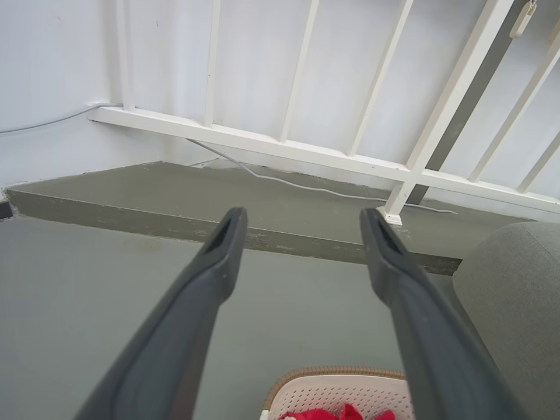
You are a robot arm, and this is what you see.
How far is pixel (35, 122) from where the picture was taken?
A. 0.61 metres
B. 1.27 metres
A
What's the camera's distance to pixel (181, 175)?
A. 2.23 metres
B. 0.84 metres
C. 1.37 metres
B
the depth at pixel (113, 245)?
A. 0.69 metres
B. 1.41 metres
A
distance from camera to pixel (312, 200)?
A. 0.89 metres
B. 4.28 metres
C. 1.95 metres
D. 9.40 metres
A
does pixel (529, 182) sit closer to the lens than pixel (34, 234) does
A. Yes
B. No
B
